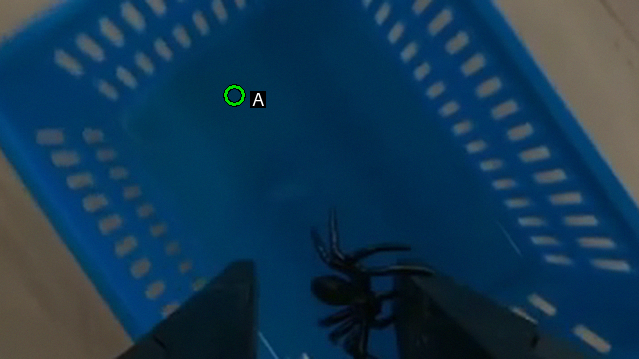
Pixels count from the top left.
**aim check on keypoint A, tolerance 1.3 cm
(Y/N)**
N.

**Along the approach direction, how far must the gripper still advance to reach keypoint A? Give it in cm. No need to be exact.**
Approximately 9 cm.

